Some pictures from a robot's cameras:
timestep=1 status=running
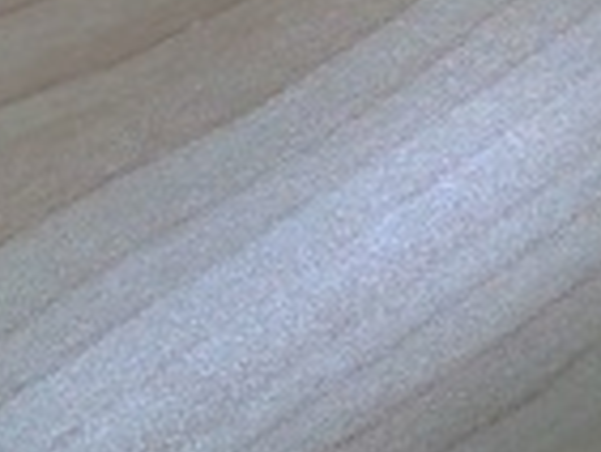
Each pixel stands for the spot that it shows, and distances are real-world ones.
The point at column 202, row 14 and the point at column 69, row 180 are 2.8 cm apart.
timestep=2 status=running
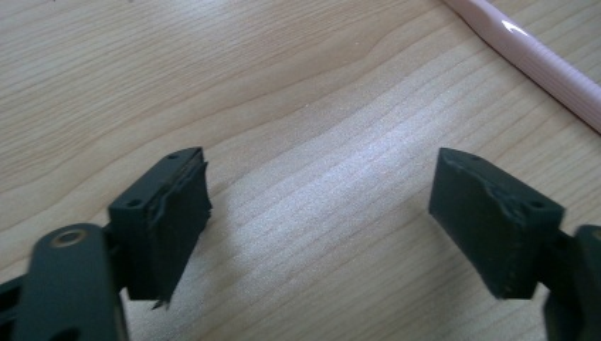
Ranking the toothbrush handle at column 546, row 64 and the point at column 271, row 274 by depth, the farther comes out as the toothbrush handle at column 546, row 64.
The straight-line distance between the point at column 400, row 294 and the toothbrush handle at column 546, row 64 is 11.4 cm.
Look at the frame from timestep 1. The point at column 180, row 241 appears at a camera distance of 10.4 cm.
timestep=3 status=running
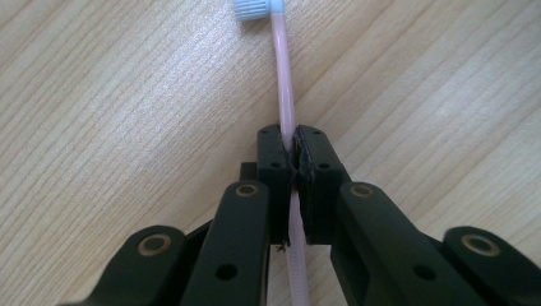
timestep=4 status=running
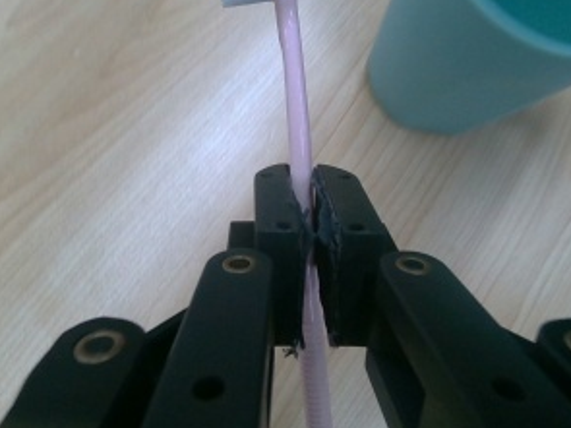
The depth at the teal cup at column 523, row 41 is 12.6 cm.
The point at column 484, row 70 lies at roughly 14.8 cm from the camera.
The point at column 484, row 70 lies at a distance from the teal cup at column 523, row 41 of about 2.2 cm.
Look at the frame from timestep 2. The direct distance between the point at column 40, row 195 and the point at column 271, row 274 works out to 9.0 cm.
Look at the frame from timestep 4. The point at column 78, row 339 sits 6.1 cm from the camera.
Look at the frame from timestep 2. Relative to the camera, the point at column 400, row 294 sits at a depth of 9.9 cm.
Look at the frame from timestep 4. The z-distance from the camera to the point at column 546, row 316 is 22.0 cm.
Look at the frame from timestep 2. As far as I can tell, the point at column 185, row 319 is 9.6 cm from the camera.
